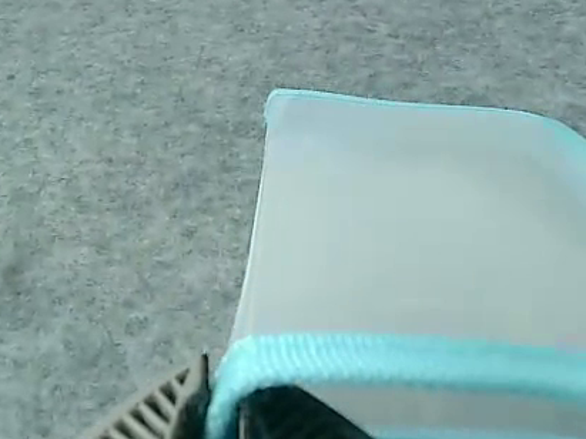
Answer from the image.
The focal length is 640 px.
Where along the depth axis is the point at (113,143), counting from the camera? Tell me briefly.
Roughly 11.7 inches.
Please compare the point at (56,77) and the point at (73,218) and say which is nearer to the camera. Tell me briefly.
Pretty sure it's the point at (73,218).
how far away is the point at (73,218) from the point at (27,200)
Tell me briefly.
Straight line: 1.0 inches.
what is distance of the point at (538,27) to the camera
Tell me briefly.
Somewhere near 13.5 inches.
What's the range from the camera to the point at (263,136)? Tell me briefly.
11.7 inches or so.
Estimate depth: the point at (318,10). Tell me briefly.
About 14.0 inches.
